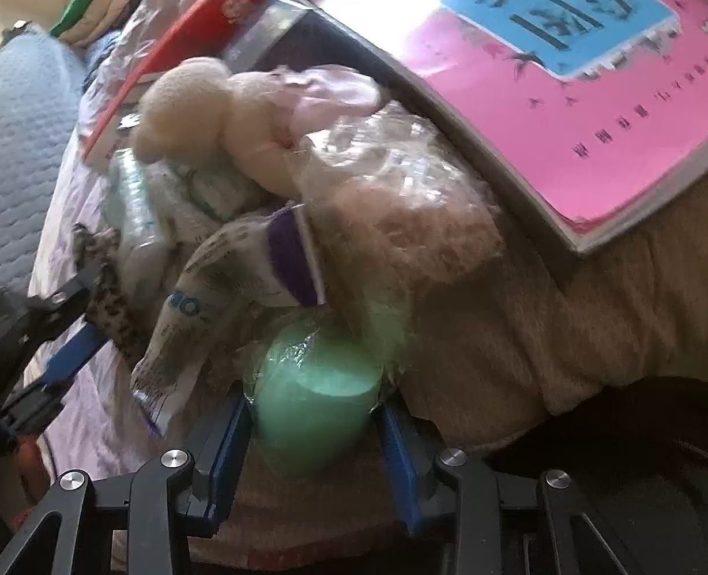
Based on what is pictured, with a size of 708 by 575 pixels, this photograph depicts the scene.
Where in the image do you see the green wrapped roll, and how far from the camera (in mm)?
(319, 399), 99 mm

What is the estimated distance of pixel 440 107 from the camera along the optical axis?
10.5 cm

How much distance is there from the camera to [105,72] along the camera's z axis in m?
0.48

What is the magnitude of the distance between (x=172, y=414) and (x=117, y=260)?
0.08 m

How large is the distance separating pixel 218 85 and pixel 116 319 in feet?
0.38

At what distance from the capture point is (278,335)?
4.53 inches

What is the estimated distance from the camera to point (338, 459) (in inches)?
4.67

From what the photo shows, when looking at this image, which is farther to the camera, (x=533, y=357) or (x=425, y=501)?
(x=533, y=357)

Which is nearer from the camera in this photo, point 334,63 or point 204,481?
point 204,481

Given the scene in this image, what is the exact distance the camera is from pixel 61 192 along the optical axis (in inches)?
20.18

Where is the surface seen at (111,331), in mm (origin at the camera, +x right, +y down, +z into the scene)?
(-116, 21, 142)

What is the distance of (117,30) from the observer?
3.420ft

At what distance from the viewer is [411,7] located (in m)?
0.16

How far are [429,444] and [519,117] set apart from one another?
0.403 feet

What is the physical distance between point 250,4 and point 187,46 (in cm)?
4.7

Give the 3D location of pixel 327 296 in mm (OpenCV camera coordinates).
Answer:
(-8, 3, 114)

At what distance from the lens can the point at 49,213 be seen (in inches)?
21.24

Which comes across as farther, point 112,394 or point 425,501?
point 112,394
